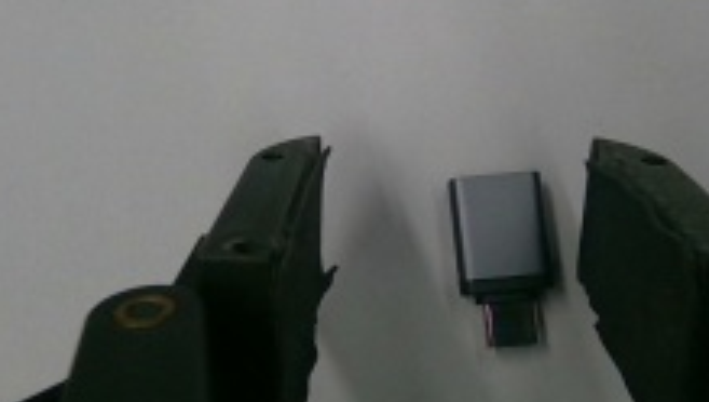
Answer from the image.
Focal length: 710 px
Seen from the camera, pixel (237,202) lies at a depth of 7.9 centimetres.
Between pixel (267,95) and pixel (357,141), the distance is 1.8 centimetres.
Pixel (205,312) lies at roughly 6.8 centimetres from the camera.
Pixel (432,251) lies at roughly 11.6 centimetres from the camera.
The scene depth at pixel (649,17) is 11.8 centimetres.
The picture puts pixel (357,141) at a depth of 12.0 centimetres.
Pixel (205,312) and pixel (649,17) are 9.2 centimetres apart.
